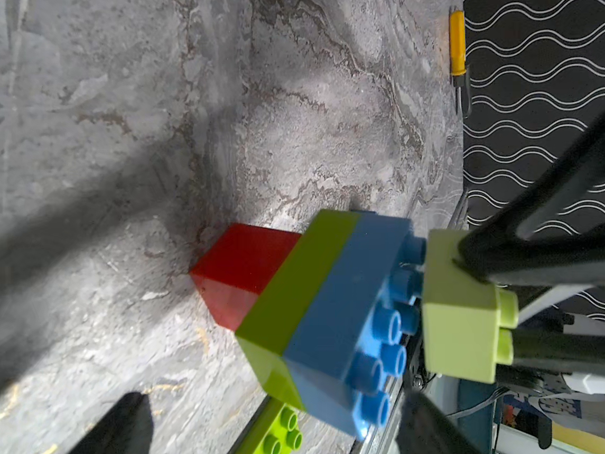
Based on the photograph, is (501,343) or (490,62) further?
(490,62)

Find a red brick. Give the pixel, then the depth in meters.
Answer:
(244, 263), 0.140 meters

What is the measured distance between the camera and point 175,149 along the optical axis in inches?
5.18

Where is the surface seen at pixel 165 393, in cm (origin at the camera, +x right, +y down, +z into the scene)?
(-5.5, 6.2, 14.0)

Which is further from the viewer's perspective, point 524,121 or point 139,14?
point 524,121

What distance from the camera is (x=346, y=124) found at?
0.825 feet

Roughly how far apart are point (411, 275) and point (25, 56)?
5.01 inches

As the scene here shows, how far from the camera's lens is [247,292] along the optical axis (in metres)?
0.13

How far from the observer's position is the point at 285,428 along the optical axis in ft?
0.66

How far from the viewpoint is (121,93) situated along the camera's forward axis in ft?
0.36

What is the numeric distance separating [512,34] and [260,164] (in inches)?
22.60

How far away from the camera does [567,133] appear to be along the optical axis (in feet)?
1.91

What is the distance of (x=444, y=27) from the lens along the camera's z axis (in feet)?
1.48

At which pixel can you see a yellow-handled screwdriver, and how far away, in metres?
[457,44], 0.476 metres

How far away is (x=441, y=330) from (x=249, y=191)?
0.10m

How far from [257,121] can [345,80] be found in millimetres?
101

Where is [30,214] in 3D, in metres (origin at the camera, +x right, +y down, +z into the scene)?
(-0.076, -0.003, 0.093)

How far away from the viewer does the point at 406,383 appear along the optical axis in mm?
434
